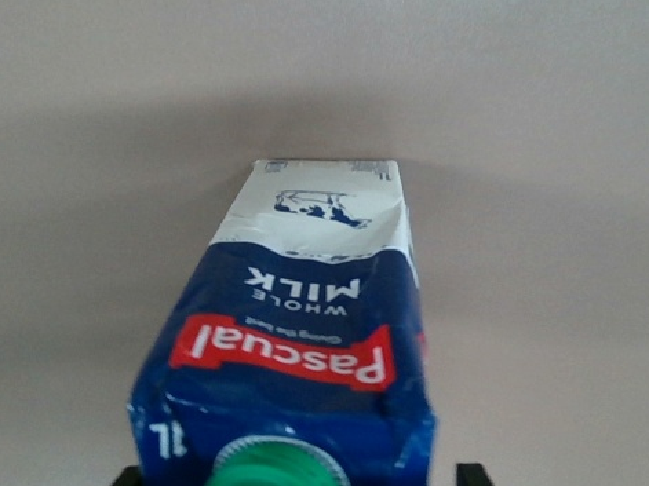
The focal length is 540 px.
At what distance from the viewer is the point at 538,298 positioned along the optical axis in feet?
1.013

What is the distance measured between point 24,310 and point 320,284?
24.4cm

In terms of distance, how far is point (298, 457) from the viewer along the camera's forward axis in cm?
10.9

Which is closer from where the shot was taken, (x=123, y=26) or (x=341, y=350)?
(x=341, y=350)

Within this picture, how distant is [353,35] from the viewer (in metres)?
0.263

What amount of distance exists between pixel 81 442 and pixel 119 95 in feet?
0.782

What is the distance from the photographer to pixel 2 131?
0.942 ft

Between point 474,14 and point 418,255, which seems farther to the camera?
point 418,255

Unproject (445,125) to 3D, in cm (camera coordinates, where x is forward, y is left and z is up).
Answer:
(27.6, -6.2, 6.0)

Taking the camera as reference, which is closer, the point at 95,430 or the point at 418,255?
the point at 418,255

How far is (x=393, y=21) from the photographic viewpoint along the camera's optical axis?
260mm

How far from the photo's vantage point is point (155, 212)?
0.984 feet

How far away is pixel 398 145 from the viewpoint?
281 millimetres

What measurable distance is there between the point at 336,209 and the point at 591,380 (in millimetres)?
223

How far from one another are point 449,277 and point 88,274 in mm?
211

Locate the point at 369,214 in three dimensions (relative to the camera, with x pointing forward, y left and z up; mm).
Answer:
(216, -18, 11)

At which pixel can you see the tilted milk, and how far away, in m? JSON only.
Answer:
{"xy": [294, 415], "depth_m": 0.115}

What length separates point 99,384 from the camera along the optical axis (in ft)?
1.129
